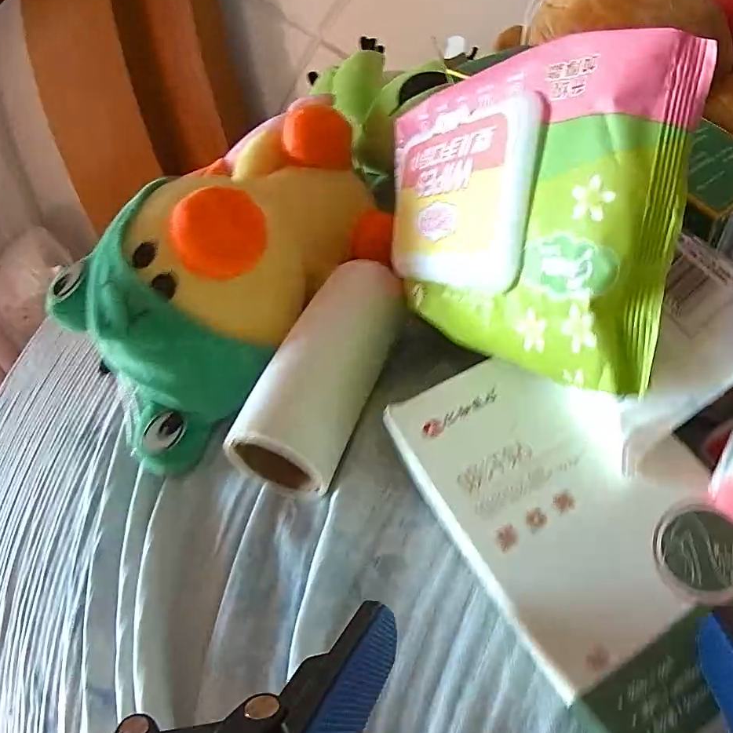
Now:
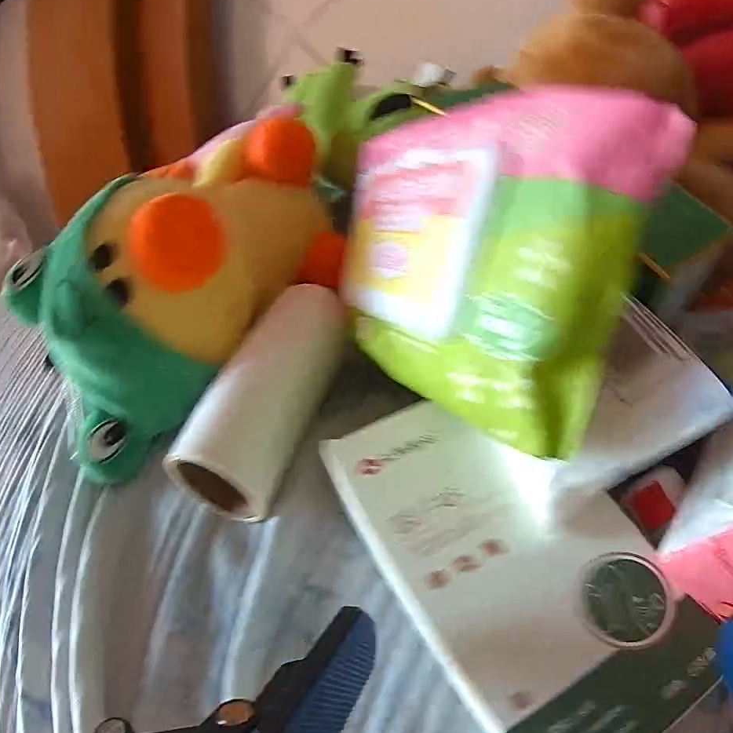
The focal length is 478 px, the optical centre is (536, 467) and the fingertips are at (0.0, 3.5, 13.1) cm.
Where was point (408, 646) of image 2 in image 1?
[479, 609]
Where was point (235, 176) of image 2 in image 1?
[271, 168]
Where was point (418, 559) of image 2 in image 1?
[486, 519]
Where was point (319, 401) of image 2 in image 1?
[378, 373]
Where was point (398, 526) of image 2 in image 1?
[464, 487]
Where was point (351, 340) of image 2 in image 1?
[406, 310]
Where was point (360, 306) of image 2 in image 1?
[412, 274]
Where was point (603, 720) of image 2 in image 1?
[684, 681]
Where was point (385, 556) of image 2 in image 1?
[452, 518]
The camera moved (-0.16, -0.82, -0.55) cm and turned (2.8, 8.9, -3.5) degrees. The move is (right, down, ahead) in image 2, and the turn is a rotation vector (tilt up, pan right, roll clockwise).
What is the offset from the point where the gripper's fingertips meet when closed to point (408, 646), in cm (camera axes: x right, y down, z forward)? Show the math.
In image 1: (479, 609)
Lens distortion: too large to triangulate
Depth ≈ 15.5 cm
Right of the camera ≈ -4.5 cm
Down from the camera ≈ 6.3 cm
Offset = (right, down, depth) - fingertips = (-4.5, 6.3, 15.5) - (0.0, 3.5, 13.1) = (-4.5, 2.8, 2.4) cm
Is that point where the fingertips would close? no
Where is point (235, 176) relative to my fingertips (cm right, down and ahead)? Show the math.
In image 1: (271, 168)
Lens distortion: too large to triangulate
Depth ≈ 18.4 cm
Right of the camera ≈ -16.3 cm
Down from the camera ≈ -15.7 cm
Offset = (right, down, depth) - fingertips = (-16.3, -15.7, 18.4) - (0.0, 3.5, 13.1) = (-16.3, -19.2, 5.3) cm
Is that point where the fingertips would close? no
